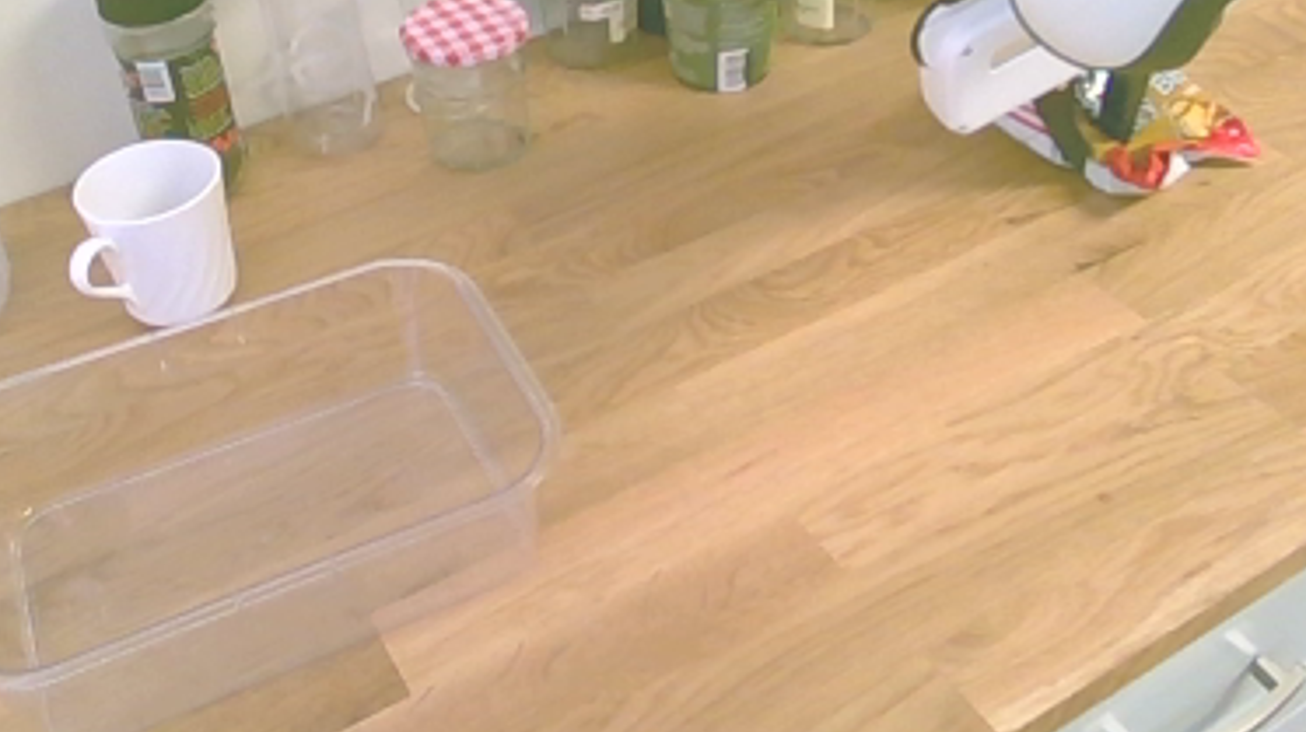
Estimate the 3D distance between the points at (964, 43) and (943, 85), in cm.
2.9
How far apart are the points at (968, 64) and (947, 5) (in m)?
0.04
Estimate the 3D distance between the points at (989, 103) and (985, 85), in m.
0.01
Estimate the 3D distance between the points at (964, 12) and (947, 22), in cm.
1.1
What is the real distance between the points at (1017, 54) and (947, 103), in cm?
4.5
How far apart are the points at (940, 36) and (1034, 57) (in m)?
0.06
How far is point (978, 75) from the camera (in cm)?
74.7
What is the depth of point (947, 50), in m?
0.73
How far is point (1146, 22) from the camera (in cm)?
55.1
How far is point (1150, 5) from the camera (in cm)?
54.4
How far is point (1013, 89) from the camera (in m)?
0.76
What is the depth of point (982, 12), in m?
0.73
